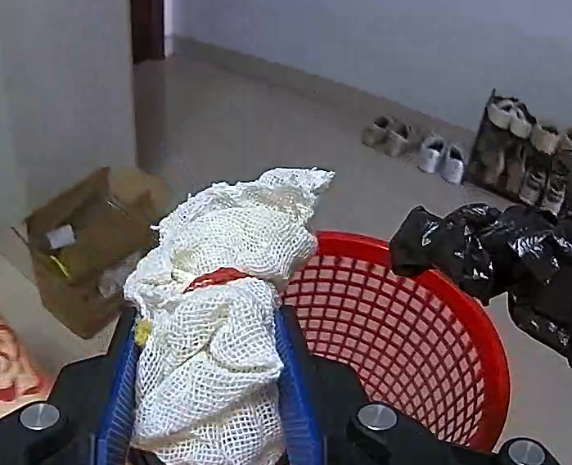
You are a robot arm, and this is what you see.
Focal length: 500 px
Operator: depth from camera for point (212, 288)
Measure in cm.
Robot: 11.3
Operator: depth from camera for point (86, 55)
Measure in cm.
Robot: 89.5
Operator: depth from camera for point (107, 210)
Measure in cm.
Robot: 103.7
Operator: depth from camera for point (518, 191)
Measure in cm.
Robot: 160.7
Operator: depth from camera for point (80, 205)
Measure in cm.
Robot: 104.4
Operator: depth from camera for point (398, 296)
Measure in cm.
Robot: 37.4
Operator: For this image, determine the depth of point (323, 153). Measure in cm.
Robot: 175.0
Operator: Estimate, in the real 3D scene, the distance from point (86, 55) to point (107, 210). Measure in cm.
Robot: 33.7
